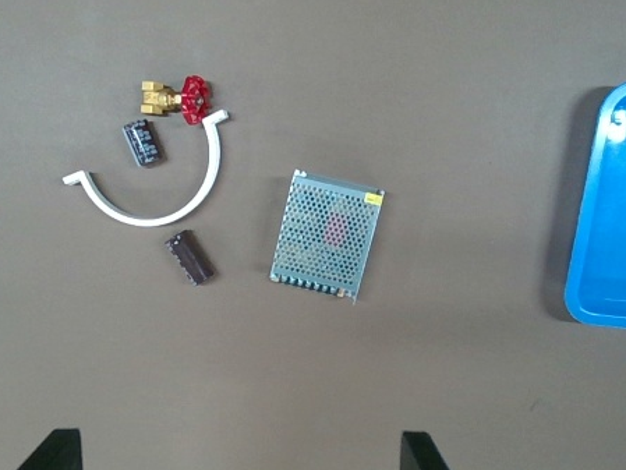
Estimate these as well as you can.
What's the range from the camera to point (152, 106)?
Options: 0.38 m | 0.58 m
0.58 m
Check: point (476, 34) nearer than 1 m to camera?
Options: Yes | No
Yes
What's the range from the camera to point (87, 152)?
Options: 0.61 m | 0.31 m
0.61 m
